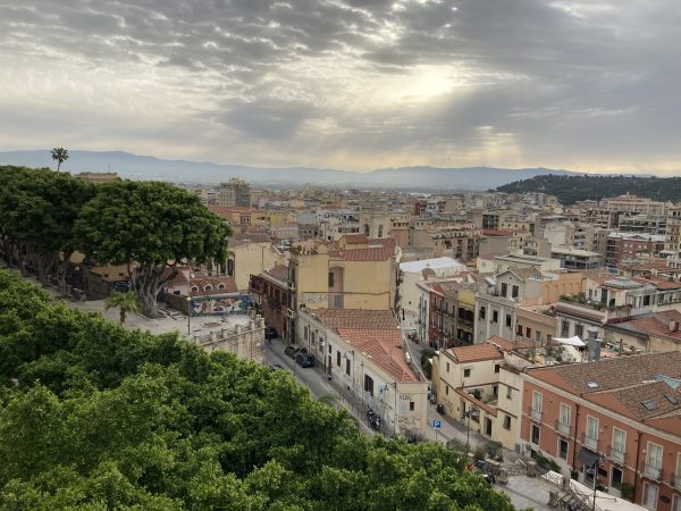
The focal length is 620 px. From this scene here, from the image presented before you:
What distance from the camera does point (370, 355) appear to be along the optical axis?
4475 cm

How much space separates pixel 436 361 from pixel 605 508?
21062 mm

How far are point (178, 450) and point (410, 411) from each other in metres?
23.1

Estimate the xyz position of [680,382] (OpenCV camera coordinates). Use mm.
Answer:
(18948, 7054, 34500)

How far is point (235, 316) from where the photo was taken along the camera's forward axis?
51250 mm

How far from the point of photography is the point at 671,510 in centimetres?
2903

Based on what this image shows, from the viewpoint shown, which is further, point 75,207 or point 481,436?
point 75,207

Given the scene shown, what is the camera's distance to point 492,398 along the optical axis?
44.0 meters

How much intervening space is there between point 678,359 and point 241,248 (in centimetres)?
4874

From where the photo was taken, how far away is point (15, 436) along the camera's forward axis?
16578 mm

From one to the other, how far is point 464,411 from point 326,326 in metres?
14.9

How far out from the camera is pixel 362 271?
61438 mm

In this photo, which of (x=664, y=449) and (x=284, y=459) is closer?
(x=284, y=459)

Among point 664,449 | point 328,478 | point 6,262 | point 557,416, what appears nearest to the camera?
point 328,478

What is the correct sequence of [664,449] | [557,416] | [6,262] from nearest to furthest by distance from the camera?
[664,449], [557,416], [6,262]

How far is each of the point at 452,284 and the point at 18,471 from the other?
53.2m

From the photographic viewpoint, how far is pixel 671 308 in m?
52.4

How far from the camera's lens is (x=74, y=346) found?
28.7 m

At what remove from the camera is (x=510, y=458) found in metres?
37.0

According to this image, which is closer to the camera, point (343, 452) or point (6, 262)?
point (343, 452)

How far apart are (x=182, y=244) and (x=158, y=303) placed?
1085 centimetres

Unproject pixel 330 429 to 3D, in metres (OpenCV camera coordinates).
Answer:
(-0.32, 5.85, 20.77)

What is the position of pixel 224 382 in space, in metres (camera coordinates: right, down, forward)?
(-4.58, 4.98, 24.34)
